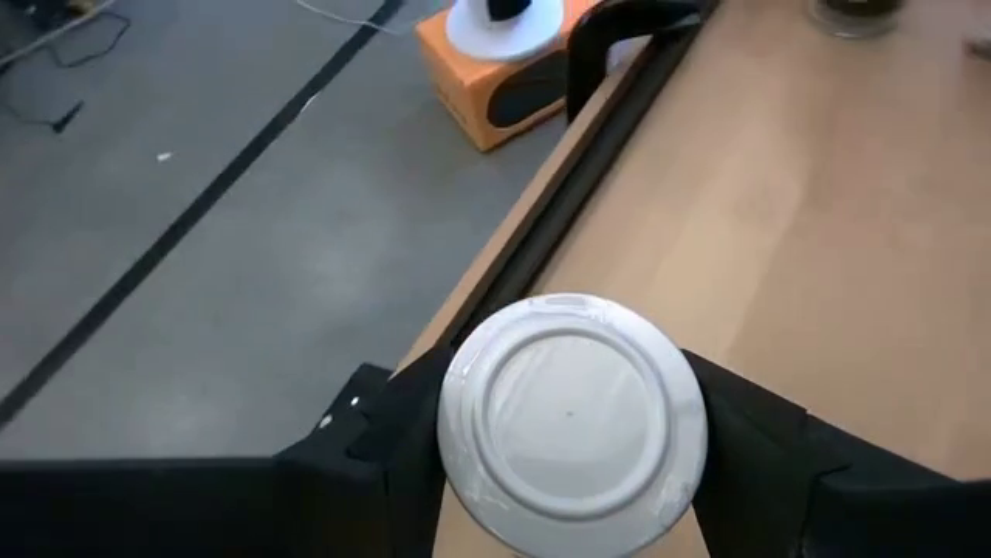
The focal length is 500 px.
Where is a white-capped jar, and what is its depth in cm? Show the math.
Position in the image: (572, 422)
Edges: (438, 425), (706, 425)
Size in pixels = 706 − 438 = 268 px
Physical size ≈ 4.5 cm
Distance from the camera = focal length × physical size / size in pixels = 500 × 4.5 / 268 = 8.4 cm
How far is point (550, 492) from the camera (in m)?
0.078
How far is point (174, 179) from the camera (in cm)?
158.4
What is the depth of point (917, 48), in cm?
30.4
